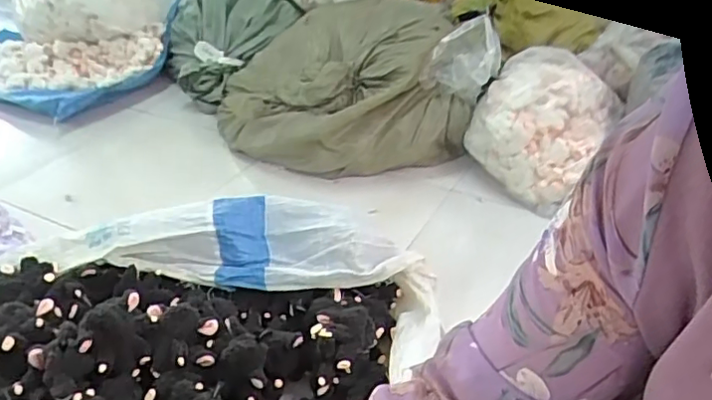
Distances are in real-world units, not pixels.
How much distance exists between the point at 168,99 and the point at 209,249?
102.1cm

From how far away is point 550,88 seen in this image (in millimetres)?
1421

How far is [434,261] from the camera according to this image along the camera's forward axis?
1.458m

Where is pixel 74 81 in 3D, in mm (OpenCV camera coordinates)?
(-968, -408, 2016)

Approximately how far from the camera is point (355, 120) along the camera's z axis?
5.176 ft

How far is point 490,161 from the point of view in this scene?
1.526 m

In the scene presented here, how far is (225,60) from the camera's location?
2.009 meters

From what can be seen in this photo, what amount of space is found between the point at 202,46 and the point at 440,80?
82.7cm

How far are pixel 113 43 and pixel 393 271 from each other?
4.644ft

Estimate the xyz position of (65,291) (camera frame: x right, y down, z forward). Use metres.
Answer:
(-0.561, 0.176, 1.133)

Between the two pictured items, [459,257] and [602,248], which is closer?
[602,248]

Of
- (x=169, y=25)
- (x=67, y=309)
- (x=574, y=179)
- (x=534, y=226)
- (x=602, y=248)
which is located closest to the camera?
(x=602, y=248)

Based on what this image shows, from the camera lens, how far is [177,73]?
6.941ft

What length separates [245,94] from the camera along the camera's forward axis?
1.770 metres

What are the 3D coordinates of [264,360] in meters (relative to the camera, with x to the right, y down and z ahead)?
(-0.158, 0.276, 1.009)

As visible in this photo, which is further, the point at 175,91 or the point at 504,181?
the point at 175,91

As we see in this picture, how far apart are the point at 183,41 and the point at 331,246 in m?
1.239

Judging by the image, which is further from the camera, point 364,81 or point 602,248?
point 364,81

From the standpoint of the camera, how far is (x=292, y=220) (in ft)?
3.937

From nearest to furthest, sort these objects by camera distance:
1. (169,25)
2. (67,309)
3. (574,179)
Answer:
1. (67,309)
2. (574,179)
3. (169,25)

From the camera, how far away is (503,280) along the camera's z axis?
4.861ft

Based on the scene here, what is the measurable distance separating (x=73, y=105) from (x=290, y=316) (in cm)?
116.1

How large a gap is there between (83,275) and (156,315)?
244 mm
